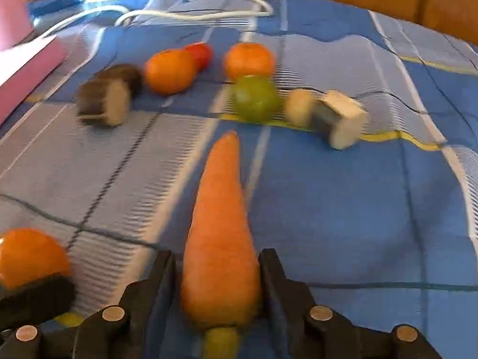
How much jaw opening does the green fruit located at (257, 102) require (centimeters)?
3.1 cm
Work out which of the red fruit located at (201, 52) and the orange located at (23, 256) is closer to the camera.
The orange
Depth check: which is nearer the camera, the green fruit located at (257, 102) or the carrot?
The carrot
